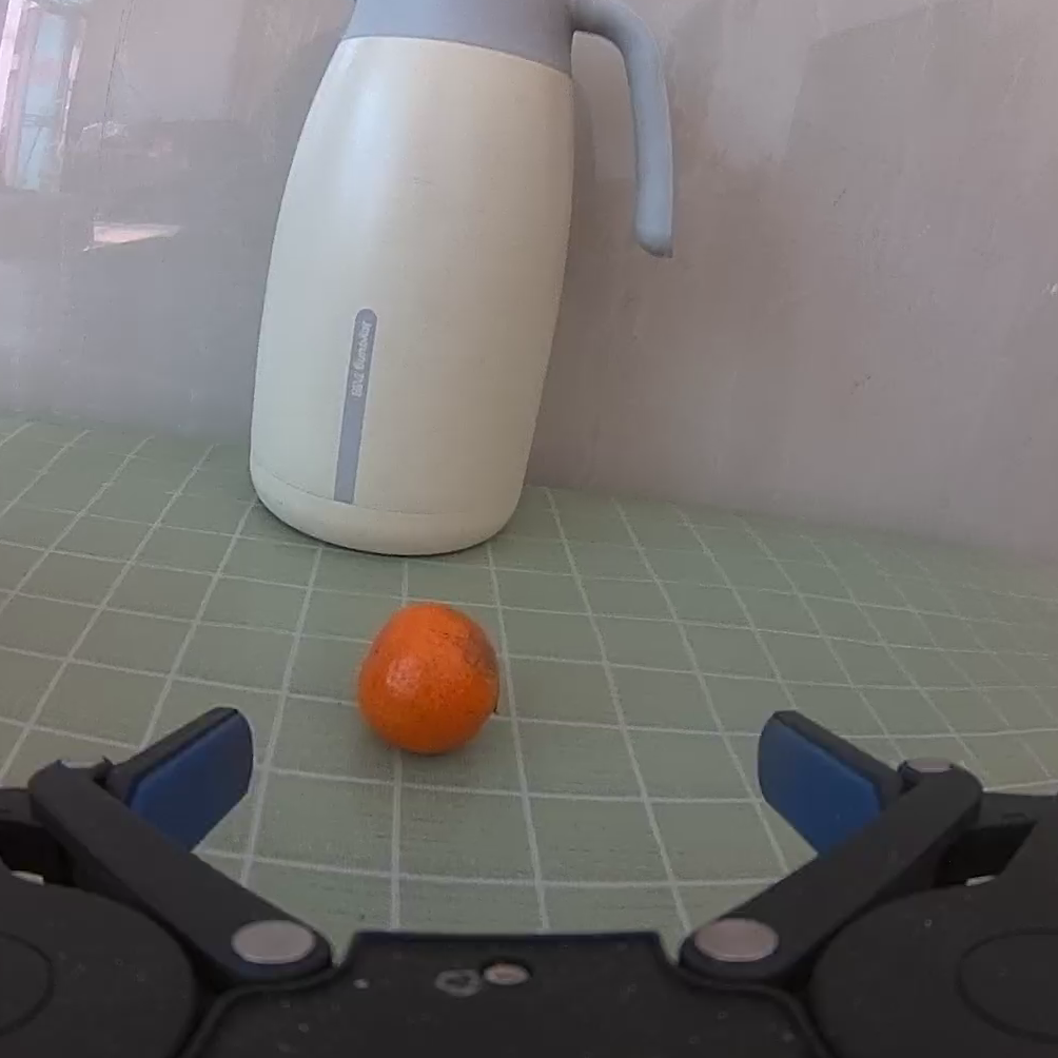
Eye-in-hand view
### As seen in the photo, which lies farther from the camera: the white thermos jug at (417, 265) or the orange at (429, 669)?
the white thermos jug

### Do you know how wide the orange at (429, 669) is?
approx. 0.038 m

